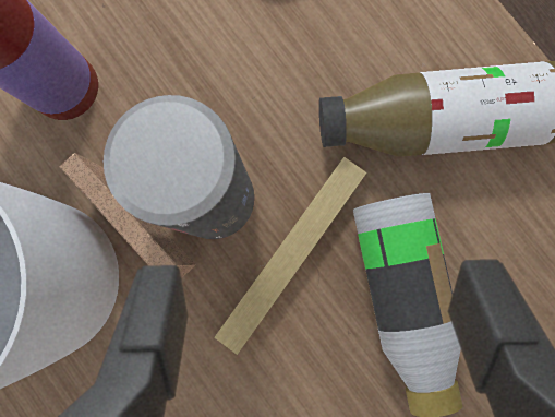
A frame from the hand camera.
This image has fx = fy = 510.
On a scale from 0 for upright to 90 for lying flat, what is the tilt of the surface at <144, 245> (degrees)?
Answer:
90°.
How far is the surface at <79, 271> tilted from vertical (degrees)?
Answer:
1°.
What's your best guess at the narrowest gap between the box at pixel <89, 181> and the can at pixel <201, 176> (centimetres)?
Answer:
1 cm.
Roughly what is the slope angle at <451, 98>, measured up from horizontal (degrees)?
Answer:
1°.
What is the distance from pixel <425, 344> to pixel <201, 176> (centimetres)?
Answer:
16 cm.
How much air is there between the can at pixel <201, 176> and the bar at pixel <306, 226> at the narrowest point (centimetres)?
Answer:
3 cm.
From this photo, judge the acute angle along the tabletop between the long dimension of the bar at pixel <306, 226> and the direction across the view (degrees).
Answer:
54°.
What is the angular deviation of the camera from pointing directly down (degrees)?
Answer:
6°.
